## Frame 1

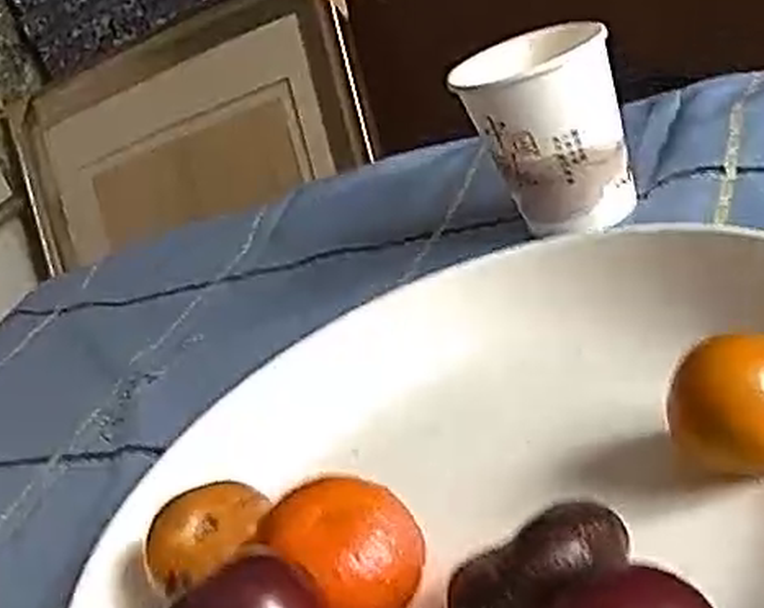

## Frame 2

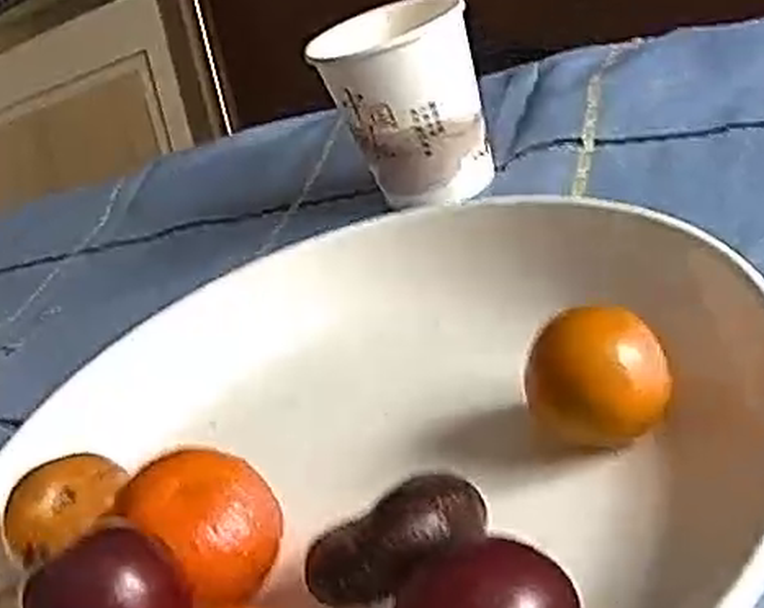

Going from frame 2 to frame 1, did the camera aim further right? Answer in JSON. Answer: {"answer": "no"}
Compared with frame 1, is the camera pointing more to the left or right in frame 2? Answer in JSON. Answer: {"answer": "right"}
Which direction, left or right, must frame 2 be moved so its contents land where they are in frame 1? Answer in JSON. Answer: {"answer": "right"}
